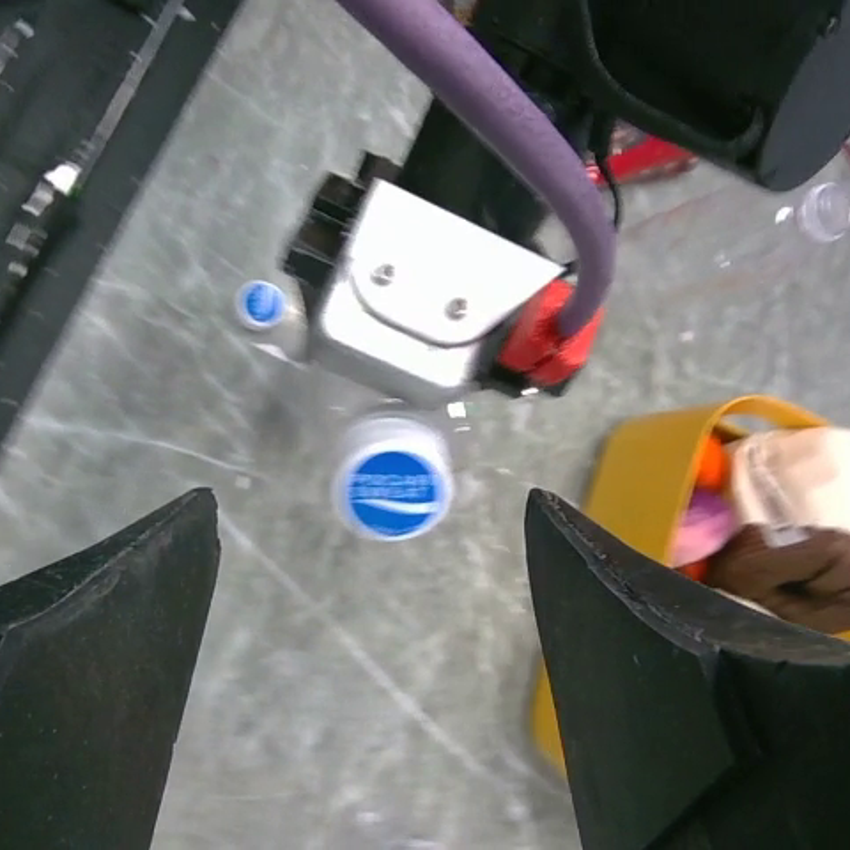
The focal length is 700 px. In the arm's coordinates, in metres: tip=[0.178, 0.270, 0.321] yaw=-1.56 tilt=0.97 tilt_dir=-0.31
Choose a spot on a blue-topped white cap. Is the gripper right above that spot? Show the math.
Blue-topped white cap: pixel (394, 486)
Spot straight below the gripper: (327, 496)
Gap right in the image ≈ 0.015 m
Gap up in the image ≈ 0.003 m
Image right, in the arm's axes = (cos(yaw), sin(yaw)) = (cos(-1.56), sin(-1.56)) = (0.011, -1.000)
Image up, in the arm's axes = (-sin(yaw), cos(yaw)) = (1.000, 0.011)
Move = gap right * image right + gap up * image up = 0.015 * (0.011, -1.000) + 0.003 * (1.000, 0.011) = (0.003, -0.015) m
Goal = tip + move = (0.178, 0.270) + (0.003, -0.015) = (0.181, 0.255) m
Length of the move = sqrt(0.003^2 + (-0.015)^2) = 0.015 m
Lined up (within 0.02 m)? 0.015 < 0.02, so yes
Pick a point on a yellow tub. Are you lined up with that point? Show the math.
Yellow tub: pixel (650, 459)
Spot straight below the gripper: (327, 496)
Gap right in the image ≈ 0.307 m
Gap up in the image ≈ -0.001 m
Image right, in the arm's axes = (cos(yaw), sin(yaw)) = (cos(-1.56), sin(-1.56)) = (0.011, -1.000)
Image up, in the arm's axes = (-sin(yaw), cos(yaw)) = (1.000, 0.011)
Move = gap right * image right + gap up * image up = 0.307 * (0.011, -1.000) + (-0.001) * (1.000, 0.011) = (0.002, -0.307) m
Goal = tip + move = (0.178, 0.270) + (0.002, -0.307) = (0.180, -0.037) m
Length of the move = sqrt(0.002^2 + (-0.307)^2) = 0.307 m
Lined up (within 0.02 m)? 0.307 >= 0.02, so no
